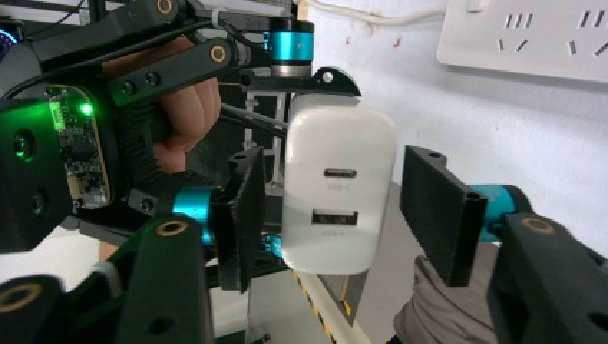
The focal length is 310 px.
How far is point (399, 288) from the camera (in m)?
1.333
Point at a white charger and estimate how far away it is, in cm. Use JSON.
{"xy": [340, 151], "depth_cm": 8.1}
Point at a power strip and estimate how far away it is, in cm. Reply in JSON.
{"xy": [541, 37], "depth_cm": 18.6}
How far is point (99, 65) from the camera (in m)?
0.095
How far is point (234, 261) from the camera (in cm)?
9.2
